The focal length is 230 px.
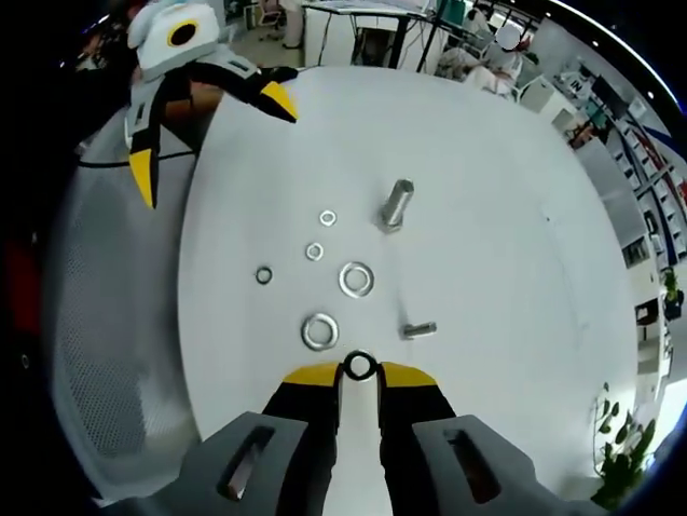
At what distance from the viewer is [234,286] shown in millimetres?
215

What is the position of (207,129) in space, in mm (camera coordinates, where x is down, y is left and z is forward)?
(-241, 255, 321)

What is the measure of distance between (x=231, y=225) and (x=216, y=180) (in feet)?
0.269

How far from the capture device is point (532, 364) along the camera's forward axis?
20.1cm

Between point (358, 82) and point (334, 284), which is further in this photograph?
point (358, 82)

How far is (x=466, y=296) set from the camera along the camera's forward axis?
0.754 ft

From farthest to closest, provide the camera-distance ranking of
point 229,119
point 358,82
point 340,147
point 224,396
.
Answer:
1. point 358,82
2. point 229,119
3. point 340,147
4. point 224,396

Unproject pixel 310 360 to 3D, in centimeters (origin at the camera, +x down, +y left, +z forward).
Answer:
(9.4, 3.2, 19.6)

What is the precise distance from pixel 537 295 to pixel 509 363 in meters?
0.113

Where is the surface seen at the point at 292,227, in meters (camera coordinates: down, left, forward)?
(-0.034, 0.055, 0.244)

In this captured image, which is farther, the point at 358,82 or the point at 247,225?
the point at 358,82

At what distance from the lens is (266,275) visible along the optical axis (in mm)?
222

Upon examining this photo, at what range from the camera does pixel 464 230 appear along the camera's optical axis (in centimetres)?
26.2

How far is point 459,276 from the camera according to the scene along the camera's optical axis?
23.8cm

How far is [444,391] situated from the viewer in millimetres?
191

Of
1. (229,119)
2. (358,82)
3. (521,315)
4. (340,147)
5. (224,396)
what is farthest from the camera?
(358,82)

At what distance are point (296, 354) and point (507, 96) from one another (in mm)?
1168

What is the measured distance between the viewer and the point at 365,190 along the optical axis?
269mm

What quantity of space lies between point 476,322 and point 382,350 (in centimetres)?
11.4

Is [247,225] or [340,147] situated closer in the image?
[247,225]

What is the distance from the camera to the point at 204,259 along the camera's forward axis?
0.223m

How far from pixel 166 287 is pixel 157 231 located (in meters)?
0.075

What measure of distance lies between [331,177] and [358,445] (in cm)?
30.1
